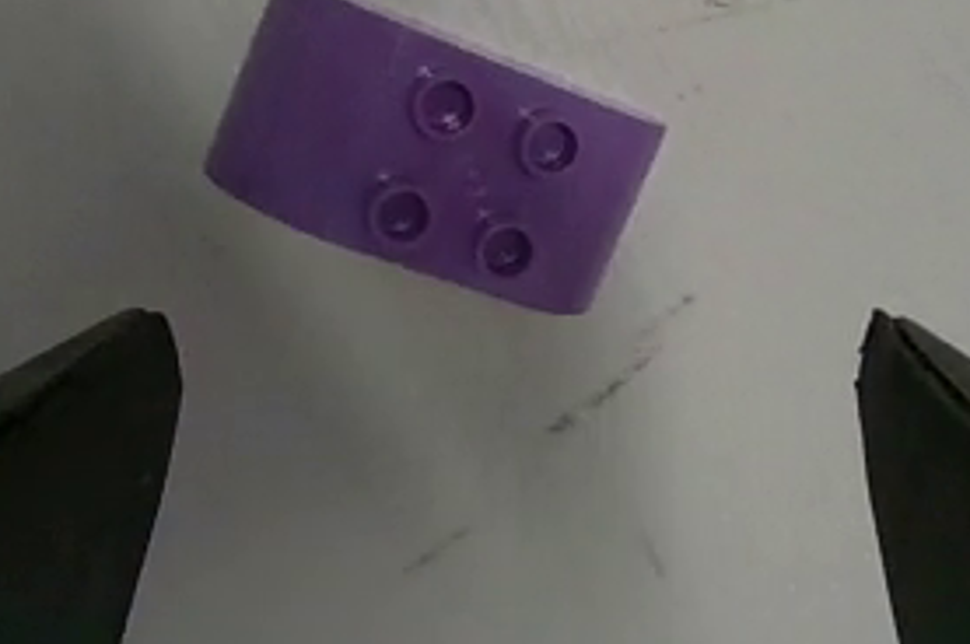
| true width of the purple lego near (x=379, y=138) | 3.1 cm |
